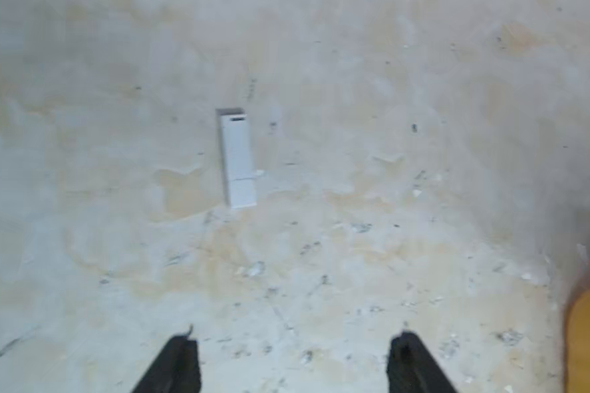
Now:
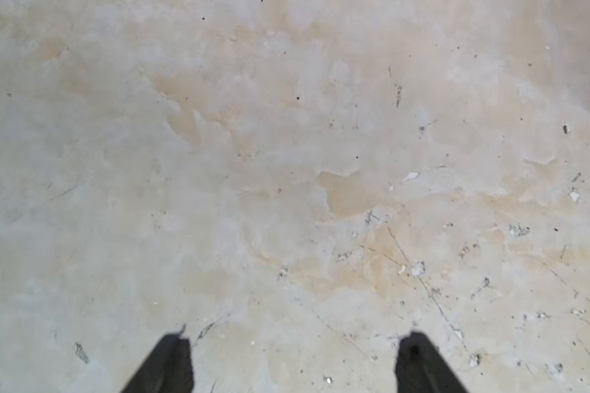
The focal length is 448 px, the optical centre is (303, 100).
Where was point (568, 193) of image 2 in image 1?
[411, 190]
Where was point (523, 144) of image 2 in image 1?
[374, 142]
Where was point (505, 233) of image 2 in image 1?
[347, 230]
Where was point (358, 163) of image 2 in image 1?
[200, 160]
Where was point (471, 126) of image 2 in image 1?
[324, 123]
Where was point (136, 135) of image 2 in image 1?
out of view
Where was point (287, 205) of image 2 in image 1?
[116, 206]
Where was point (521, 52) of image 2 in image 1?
[381, 50]
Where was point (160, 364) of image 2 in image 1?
on the gripper
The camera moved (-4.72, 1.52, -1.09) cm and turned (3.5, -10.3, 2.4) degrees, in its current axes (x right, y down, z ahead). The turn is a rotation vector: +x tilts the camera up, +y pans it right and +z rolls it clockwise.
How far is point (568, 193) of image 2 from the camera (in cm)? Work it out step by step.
In image 1: (411, 190)
Lens distortion: small
Corrected for the turn = (411, 190) rotated by (-3.5, 10.3, -2.4) degrees = (508, 219)
Shift in x = 508 - 568 = -60 px
Pixels from centre = 508 - 303 = 205 px
Depth = (focal length * move right - pixels from centre * move ahead) / shift = (448 * (-4.72) - 205 * (-1.09)) / (-60) = (-2114.56 - (-223.45)) / (-60) = -1891.11 / (-60) = 31.5 cm
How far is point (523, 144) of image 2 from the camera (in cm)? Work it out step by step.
In image 1: (374, 142)
Lens distortion: small
Corrected for the turn = (374, 142) rotated by (-3.5, 10.3, -2.4) degrees = (463, 168)
Shift in x = 463 - 523 = -60 px
Pixels from centre = 463 - 303 = 160 px
Depth = (focal length * move right - pixels from centre * move ahead) / shift = (448 * (-4.72) - 160 * (-1.09)) / (-60) = (-2114.56 - (-174.4)) / (-60) = -1940.16 / (-60) = 32.3 cm
